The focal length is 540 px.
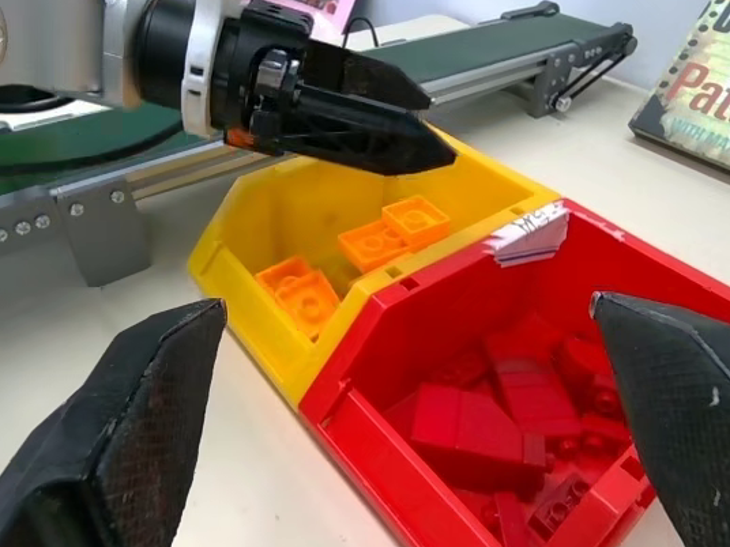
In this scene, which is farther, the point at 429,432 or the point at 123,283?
the point at 123,283

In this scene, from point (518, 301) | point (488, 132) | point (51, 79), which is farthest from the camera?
point (488, 132)

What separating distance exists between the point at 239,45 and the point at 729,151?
0.484 metres

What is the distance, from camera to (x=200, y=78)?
0.228 meters

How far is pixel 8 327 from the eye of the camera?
1.063 feet

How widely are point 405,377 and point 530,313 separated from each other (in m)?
0.102

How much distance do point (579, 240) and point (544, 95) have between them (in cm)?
34.2

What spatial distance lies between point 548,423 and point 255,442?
0.147 meters

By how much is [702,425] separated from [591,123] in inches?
23.59

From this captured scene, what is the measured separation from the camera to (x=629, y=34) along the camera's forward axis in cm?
62.2

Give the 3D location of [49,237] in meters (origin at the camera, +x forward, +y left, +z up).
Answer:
(0.301, 0.180, 0.021)

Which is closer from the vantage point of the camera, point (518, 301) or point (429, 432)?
point (429, 432)

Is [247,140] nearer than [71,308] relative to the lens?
Yes

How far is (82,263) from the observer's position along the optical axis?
325mm

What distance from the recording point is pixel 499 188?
32.4 cm

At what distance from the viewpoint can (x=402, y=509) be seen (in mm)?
216

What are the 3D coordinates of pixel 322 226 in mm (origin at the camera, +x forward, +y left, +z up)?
(347, 28, 30)

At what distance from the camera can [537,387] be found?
0.280 meters

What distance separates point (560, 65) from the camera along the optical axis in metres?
0.575

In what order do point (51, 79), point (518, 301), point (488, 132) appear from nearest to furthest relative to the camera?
point (51, 79)
point (518, 301)
point (488, 132)

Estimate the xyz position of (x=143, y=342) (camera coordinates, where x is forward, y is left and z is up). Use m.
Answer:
(0.077, 0.032, -0.010)

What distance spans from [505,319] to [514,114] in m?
0.360

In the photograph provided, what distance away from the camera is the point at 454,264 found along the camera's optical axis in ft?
0.826
